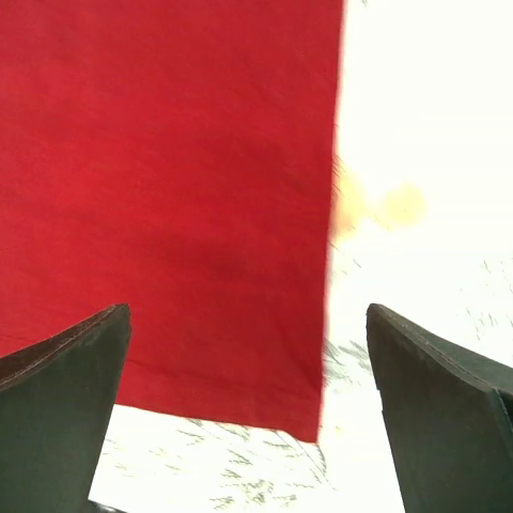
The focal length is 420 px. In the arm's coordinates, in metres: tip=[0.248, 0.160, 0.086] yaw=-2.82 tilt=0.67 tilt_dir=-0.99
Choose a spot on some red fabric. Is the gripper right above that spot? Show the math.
Red fabric: pixel (111, 150)
Spot straight below the gripper: (276, 267)
Gap right in the image: about -0.087 m
Gap up in the image: about 0.059 m
Image right, in the arm's axes = (cos(yaw), sin(yaw)) = (cos(-2.82), sin(-2.82)) = (-0.949, -0.316)
Image up, in the arm's axes = (-sin(yaw), cos(yaw)) = (0.316, -0.949)
Move = gap right * image right + gap up * image up = -0.087 * (-0.949, -0.316) + 0.059 * (0.316, -0.949) = (0.101, -0.028) m
New position = tip + move = (0.248, 0.160) + (0.101, -0.028) = (0.349, 0.132) m
Distance to move = sqrt(0.101^2 + (-0.028)^2) = 0.105 m
Lined up (within 0.02 m)? 0.105 >= 0.02, so no
